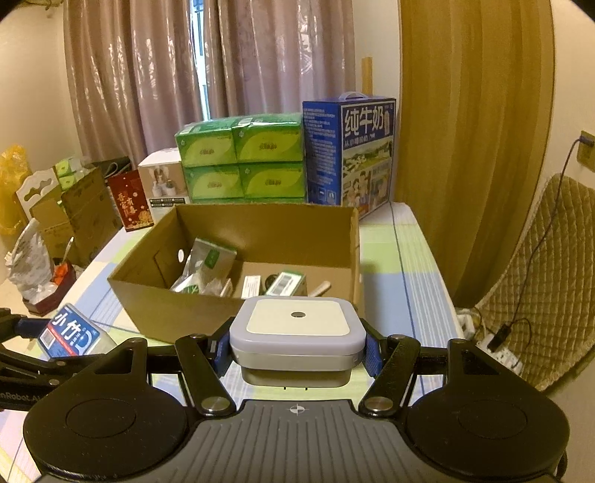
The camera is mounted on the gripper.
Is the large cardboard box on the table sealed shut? No, it's open.
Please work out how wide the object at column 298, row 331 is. approximately 5.1 cm
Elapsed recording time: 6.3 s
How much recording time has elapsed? 6.3 s
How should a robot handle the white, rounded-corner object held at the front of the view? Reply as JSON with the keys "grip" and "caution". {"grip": "hold it evenly by its two opposite sides", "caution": "keep it level and avoid squeezing too hard or dropping it"}
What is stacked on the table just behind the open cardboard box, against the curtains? It is a stack of green plastic-wrapped packs.
